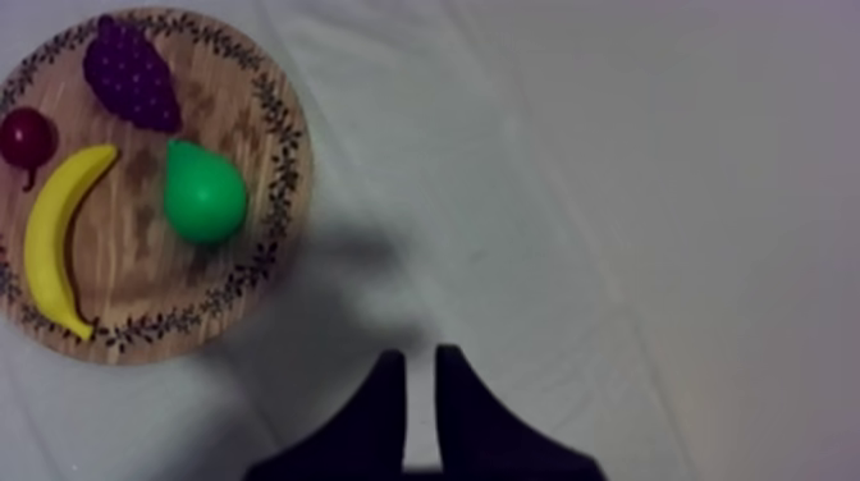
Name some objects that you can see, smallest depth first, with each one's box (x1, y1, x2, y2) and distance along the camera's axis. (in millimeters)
- red toy cherry: [0, 107, 56, 192], 270 mm
- yellow toy banana: [24, 145, 118, 340], 272 mm
- purple toy grapes: [83, 15, 182, 133], 302 mm
- green toy pear: [164, 139, 247, 244], 303 mm
- round wooden plate: [0, 9, 312, 365], 319 mm

